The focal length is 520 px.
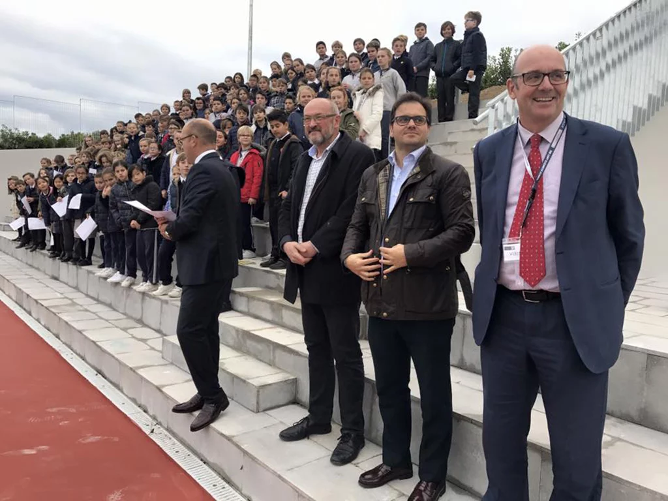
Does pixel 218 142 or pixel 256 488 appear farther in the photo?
pixel 218 142

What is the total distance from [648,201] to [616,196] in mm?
4027

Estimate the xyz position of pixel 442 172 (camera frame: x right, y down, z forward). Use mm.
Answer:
(471, -338, 2264)

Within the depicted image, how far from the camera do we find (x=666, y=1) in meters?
5.32

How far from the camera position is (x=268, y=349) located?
3.86m

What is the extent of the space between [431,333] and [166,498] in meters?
1.73

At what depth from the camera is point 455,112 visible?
803cm

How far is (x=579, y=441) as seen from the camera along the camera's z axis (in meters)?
1.65

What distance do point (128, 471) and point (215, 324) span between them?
3.22ft

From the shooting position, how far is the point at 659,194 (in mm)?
4973

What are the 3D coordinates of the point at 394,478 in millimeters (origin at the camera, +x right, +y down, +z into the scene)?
(294, 1098, 2514)

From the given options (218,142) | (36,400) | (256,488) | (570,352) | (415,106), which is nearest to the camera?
(570,352)

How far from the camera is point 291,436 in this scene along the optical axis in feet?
9.67

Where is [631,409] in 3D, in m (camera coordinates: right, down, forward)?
(1.38, 0.74, 2.43)

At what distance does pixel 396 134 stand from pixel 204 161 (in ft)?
4.54

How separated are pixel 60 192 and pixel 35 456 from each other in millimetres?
6419

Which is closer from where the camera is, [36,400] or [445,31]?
[36,400]

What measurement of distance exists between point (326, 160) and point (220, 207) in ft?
2.61

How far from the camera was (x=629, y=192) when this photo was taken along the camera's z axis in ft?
5.17

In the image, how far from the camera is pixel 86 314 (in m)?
6.39

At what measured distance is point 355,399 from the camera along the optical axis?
9.12ft

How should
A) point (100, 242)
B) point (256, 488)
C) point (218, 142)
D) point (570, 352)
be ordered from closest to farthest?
point (570, 352)
point (256, 488)
point (218, 142)
point (100, 242)
